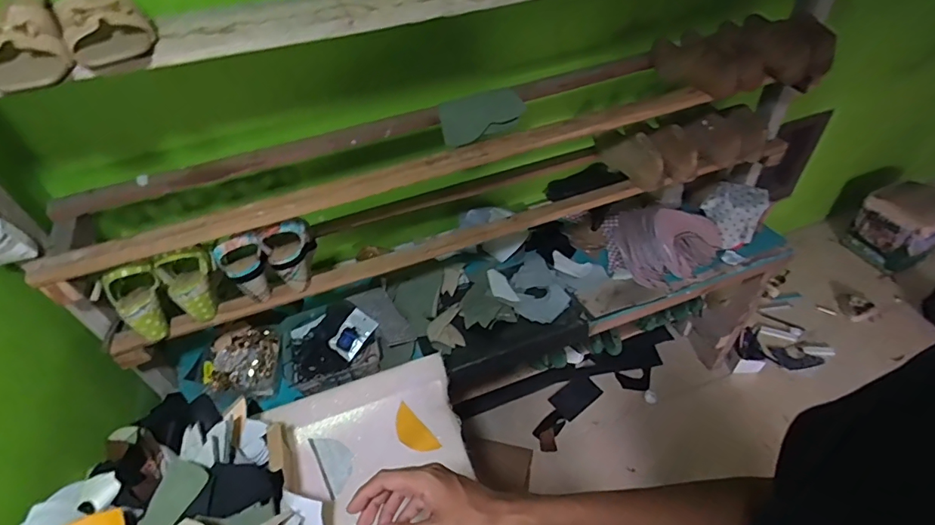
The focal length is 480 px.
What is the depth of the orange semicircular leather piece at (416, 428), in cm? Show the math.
Endpoints: (399, 404), (440, 448)
Physical size ≈ 10.5 cm
Size in pixels = √((440 - 399)² + (448 - 404)²) = 60 px
Depth = focal length · physical size / size in pixels = 480 · 10.5 / 60 = 84.0 cm
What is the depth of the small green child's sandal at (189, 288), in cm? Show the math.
Endpoints: (184, 248), (200, 321)
Physical size ≈ 13.4 cm
Size in pixels = √((200 - 184)² + (321 - 248)²) = 75 px
Depth = focal length · physical size / size in pixels = 480 · 13.4 / 75 = 85.8 cm
